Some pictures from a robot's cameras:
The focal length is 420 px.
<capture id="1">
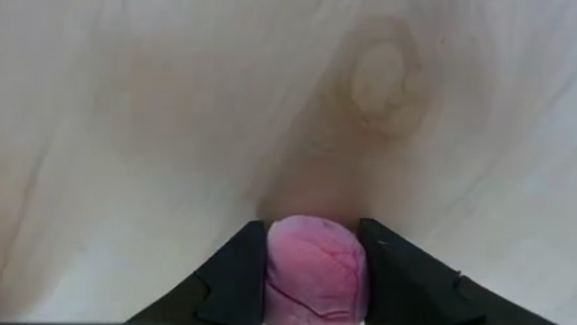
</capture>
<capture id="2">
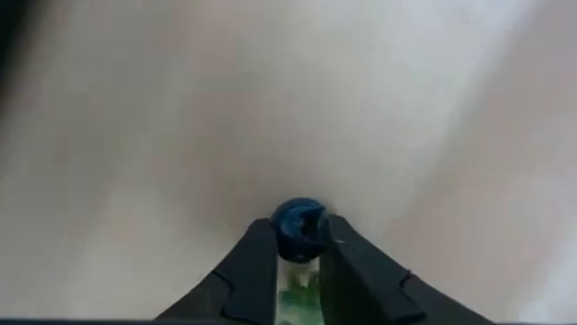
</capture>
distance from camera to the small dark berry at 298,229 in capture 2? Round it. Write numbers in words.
eleven centimetres
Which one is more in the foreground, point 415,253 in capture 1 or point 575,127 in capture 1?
point 415,253 in capture 1
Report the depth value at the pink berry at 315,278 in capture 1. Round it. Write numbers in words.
nine centimetres
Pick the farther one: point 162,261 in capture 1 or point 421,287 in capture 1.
point 162,261 in capture 1
